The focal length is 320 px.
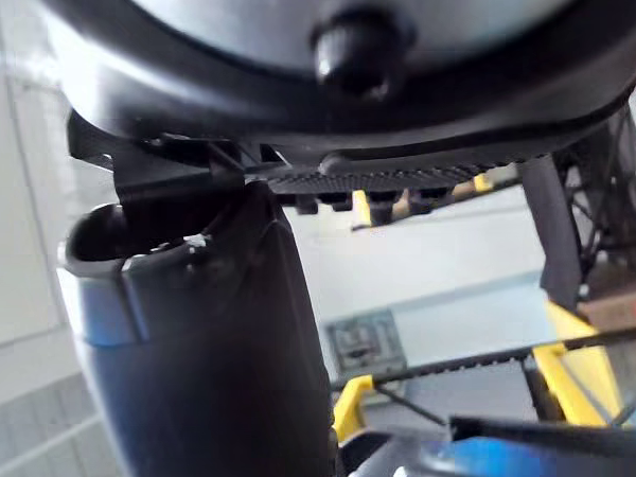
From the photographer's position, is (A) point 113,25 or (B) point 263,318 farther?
(B) point 263,318

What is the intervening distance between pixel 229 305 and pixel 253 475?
4.0cm

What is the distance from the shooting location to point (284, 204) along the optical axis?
0.10 m

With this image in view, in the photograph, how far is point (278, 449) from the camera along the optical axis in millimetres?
73

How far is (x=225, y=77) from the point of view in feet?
0.17

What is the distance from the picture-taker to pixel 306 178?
8.1cm

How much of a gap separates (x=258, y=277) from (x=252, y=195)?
1.9cm

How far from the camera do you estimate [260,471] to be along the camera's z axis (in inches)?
2.81

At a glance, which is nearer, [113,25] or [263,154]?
[113,25]

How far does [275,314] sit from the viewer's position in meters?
0.07

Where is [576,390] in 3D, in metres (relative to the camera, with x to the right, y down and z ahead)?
(0.563, 0.332, 0.679)

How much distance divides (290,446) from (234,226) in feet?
0.17

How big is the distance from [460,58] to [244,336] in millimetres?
63

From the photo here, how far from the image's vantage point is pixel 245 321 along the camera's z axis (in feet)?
0.22

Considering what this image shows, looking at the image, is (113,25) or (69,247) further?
(69,247)

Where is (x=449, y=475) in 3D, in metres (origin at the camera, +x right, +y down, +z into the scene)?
(0.040, 0.072, 0.096)

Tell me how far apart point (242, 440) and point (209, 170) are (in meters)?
0.06

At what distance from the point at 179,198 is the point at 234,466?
0.06 m

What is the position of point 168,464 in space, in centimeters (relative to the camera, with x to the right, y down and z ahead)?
(-3.0, 4.6, 6.5)

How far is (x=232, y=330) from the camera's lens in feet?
0.21

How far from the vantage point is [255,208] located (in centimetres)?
7.4
